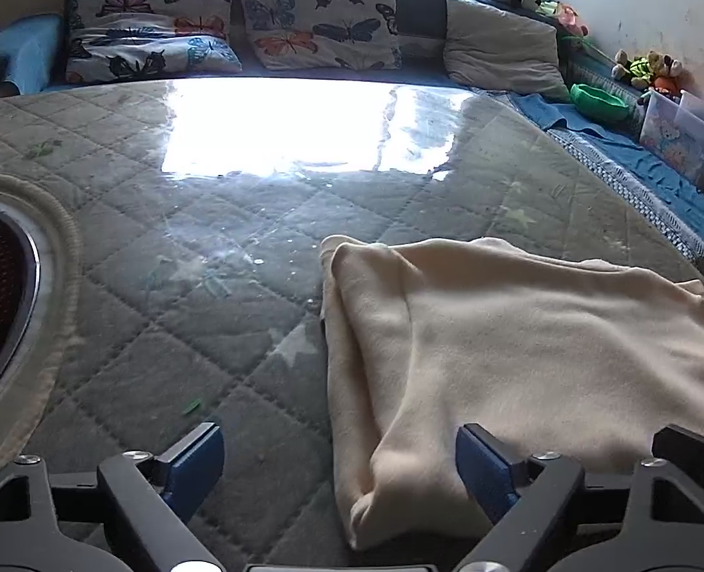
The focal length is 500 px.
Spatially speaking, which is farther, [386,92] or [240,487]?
[386,92]

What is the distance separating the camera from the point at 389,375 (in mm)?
182

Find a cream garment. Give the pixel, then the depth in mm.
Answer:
(524, 338), 212 mm

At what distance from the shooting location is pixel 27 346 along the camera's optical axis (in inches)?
7.37

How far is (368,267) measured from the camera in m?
0.218

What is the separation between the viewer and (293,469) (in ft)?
0.551

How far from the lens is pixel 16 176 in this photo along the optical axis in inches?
11.34

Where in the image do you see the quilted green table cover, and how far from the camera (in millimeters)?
(179, 258), 245 millimeters

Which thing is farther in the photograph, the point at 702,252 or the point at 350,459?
the point at 702,252

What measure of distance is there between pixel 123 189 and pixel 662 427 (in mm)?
329

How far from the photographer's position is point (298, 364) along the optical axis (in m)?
0.207

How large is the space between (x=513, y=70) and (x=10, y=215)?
2054 millimetres

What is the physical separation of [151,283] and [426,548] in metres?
0.173

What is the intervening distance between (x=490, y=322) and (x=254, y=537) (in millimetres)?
135

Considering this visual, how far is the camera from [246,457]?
0.550 ft

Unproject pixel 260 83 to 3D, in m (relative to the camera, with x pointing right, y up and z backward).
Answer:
(-0.095, 0.215, -0.487)

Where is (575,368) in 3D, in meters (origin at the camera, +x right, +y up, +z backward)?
(0.099, -0.035, -0.200)

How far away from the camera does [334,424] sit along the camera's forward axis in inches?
7.04

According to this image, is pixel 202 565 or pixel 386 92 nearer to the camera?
pixel 202 565
